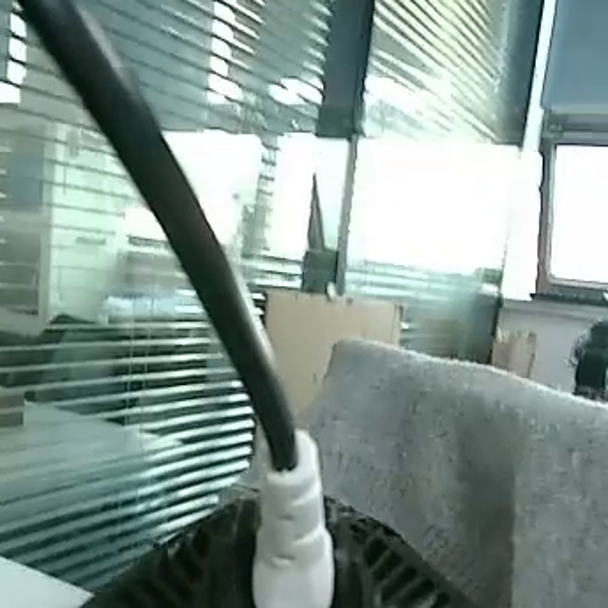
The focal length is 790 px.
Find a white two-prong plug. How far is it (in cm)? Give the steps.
Location: (285, 587)
Opposite edges: (253, 577), (333, 577)
Size in the image = 333 - 253 = 80 px
Actual size ≈ 1.2 cm
Depth = focal length * actual size / size in the image = 790 * 1.2 / 80 = 11.8 cm
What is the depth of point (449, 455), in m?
0.476
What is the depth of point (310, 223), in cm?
145.2
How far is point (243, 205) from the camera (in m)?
1.305
